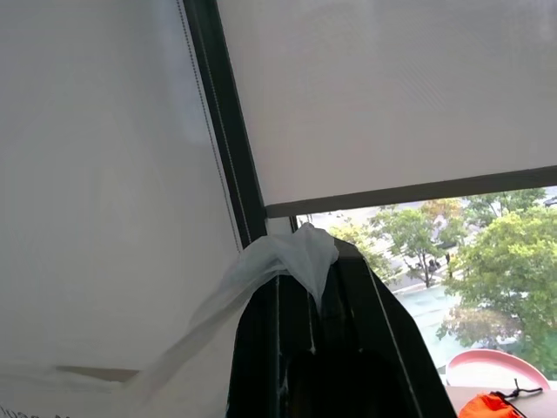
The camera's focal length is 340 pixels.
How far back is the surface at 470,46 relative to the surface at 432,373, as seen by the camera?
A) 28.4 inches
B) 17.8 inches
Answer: B
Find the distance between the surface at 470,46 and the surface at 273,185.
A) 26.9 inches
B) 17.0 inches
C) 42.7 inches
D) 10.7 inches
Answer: B
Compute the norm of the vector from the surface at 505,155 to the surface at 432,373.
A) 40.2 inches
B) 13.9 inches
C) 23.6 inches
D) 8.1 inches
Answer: C
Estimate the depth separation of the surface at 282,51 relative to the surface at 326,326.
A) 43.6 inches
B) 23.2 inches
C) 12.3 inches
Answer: B
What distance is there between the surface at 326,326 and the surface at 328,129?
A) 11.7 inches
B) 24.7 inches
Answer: B
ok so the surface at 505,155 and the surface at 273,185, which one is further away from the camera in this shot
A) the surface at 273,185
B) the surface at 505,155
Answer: A
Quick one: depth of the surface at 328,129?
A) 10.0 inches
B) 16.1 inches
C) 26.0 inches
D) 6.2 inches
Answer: C
